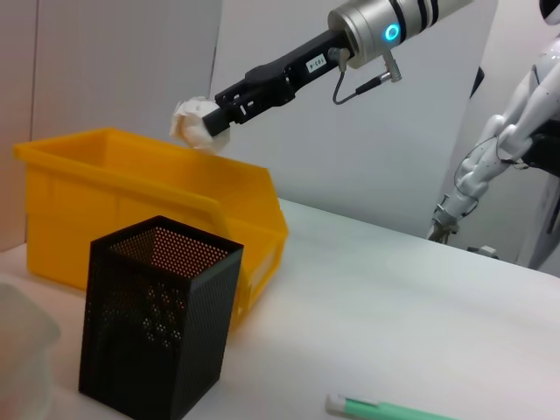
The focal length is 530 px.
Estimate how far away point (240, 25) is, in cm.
84.8
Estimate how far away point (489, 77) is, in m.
2.383
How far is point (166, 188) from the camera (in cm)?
42.0
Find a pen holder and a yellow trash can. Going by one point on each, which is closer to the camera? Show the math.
Pen holder: at (162, 283), depth ≈ 31.1 cm
Yellow trash can: at (96, 183), depth ≈ 43.8 cm
Compare the depths: 31.1 < 43.8
Closer: pen holder
